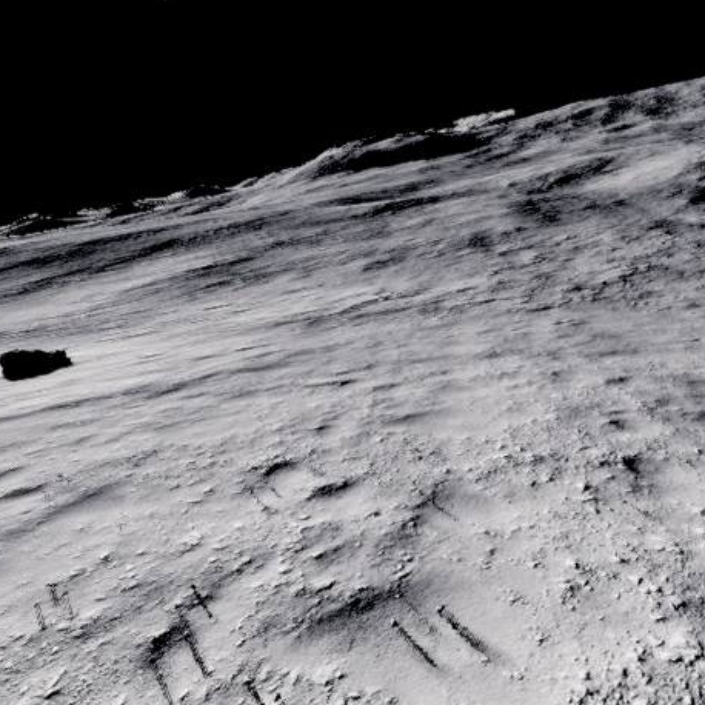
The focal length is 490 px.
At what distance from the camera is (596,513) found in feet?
14.8

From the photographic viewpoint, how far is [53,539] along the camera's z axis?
515 centimetres

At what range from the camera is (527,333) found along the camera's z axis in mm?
13565

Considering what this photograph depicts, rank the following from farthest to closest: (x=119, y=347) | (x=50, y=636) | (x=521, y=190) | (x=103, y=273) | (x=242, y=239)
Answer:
(x=521, y=190), (x=242, y=239), (x=103, y=273), (x=119, y=347), (x=50, y=636)

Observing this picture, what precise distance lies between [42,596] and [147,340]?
17028 mm

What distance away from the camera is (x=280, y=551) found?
14.8 ft

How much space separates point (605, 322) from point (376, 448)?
10.5 metres

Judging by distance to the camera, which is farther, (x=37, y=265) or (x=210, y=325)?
(x=37, y=265)

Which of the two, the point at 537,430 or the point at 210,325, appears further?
the point at 210,325

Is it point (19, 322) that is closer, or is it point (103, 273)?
point (19, 322)

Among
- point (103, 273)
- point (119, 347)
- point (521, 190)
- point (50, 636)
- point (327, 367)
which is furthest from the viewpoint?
point (521, 190)

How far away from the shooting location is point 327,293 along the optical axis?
87.6ft

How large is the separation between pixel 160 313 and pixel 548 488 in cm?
2640

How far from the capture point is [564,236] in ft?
107

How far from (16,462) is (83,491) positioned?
227 cm

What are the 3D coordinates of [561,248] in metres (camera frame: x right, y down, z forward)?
(12.53, -6.32, 29.27)

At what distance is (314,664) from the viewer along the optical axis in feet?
10.6

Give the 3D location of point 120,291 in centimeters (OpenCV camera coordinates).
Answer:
(-1870, -503, 3953)

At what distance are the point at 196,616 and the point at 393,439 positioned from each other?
361cm

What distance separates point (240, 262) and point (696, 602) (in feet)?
144

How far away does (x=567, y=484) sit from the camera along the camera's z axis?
5.11 metres

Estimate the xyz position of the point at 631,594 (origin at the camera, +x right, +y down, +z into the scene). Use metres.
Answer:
(1.92, 1.65, 3.49)

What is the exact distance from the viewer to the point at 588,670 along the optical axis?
2945 mm
